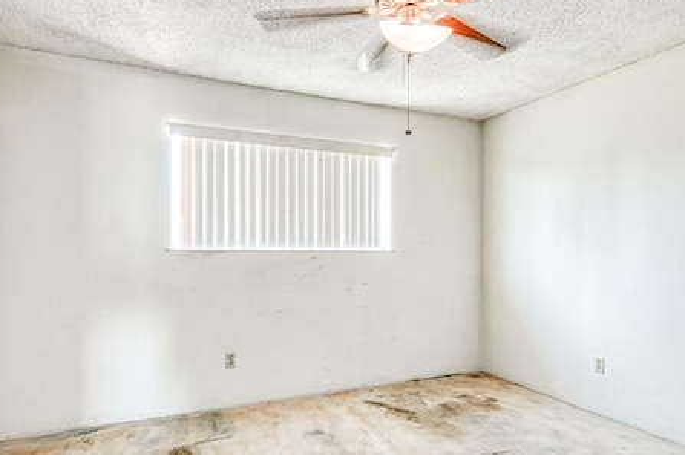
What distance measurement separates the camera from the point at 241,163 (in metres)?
3.39

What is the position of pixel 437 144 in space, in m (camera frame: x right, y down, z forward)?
(0.95, -0.82, 4.18)

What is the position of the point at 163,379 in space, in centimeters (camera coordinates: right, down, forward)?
(-133, 113, 305)

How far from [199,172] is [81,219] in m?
0.88

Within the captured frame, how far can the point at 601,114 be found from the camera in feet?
10.6

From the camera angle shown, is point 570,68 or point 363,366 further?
point 363,366

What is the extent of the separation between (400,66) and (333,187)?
1174 mm

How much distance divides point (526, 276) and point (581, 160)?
1118 mm

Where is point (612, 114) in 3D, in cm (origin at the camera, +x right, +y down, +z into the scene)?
(203, -85, 315)

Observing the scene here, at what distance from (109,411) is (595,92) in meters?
4.33

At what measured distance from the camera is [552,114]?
3619 millimetres

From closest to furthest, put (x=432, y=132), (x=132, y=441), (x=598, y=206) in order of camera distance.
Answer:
(x=132, y=441), (x=598, y=206), (x=432, y=132)

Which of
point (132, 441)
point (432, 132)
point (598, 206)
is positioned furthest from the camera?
point (432, 132)

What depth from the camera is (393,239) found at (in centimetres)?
394

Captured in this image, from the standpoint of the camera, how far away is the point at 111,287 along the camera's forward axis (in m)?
2.96

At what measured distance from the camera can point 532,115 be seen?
3814 millimetres

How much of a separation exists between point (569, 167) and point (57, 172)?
153 inches

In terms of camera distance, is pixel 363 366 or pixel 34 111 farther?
pixel 363 366

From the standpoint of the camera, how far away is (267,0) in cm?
224

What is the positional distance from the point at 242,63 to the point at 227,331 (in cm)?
202

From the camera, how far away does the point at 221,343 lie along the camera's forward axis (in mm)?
3222

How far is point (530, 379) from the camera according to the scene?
12.1 ft
